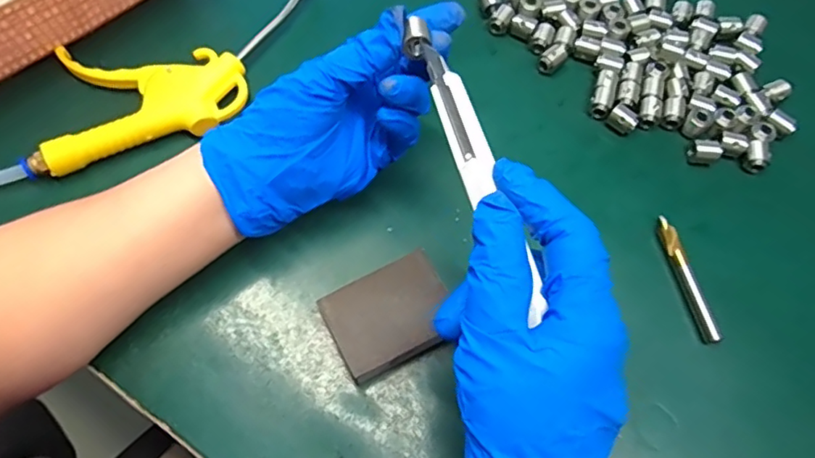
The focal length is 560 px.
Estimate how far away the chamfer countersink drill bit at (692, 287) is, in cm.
34.3
